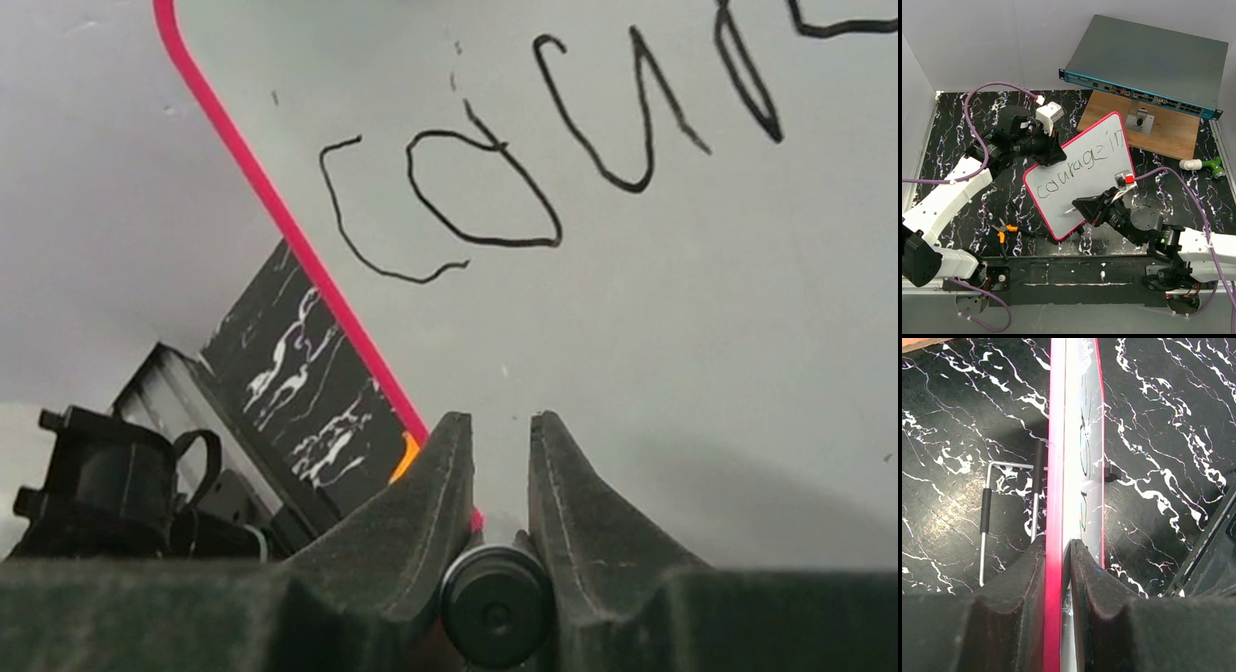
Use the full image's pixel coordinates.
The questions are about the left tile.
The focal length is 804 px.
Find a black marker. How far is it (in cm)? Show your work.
Position in the image: (495, 604)
Edges: (496, 547), (496, 669)
Size in the image = 669 - 547 = 122 px
Physical size ~ 1.3 cm
Distance = focal length * physical size / size in the image = 804 * 1.3 / 122 = 8.6 cm
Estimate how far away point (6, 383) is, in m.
0.65
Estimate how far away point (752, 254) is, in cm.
18.5
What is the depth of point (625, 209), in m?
0.19
